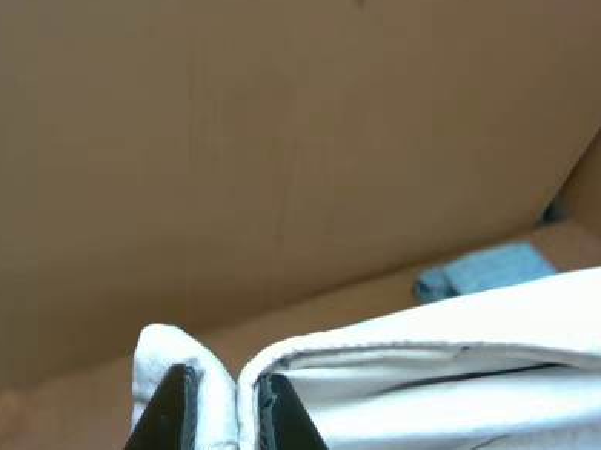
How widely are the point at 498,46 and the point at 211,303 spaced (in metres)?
0.54

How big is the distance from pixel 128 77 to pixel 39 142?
0.11 meters

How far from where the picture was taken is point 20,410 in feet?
2.17

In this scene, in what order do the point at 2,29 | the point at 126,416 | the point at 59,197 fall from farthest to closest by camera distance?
1. the point at 126,416
2. the point at 59,197
3. the point at 2,29

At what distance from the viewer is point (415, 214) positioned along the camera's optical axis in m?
0.86

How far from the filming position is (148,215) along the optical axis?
0.59 meters

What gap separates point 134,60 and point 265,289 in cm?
44.8

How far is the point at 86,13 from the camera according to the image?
40.5 cm

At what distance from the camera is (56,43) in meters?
0.41

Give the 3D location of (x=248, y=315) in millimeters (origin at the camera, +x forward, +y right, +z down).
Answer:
(831, -89, 151)

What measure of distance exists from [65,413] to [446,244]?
2.365 ft

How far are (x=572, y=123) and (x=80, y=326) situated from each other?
2.859 ft

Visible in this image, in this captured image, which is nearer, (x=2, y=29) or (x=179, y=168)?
(x=2, y=29)

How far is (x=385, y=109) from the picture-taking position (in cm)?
66.1

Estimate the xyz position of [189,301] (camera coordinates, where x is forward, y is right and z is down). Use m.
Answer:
(0.737, -0.167, 0.115)

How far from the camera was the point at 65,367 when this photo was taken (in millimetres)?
705

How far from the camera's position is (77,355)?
0.70 metres

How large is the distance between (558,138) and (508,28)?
0.34 m

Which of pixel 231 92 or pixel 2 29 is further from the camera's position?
pixel 231 92

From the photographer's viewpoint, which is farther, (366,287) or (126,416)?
(366,287)

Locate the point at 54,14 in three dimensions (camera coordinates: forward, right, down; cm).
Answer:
(39.2, -20.6, -17.7)

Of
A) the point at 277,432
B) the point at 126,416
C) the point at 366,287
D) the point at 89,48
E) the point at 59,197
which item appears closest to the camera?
the point at 277,432

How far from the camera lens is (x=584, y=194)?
1087 mm
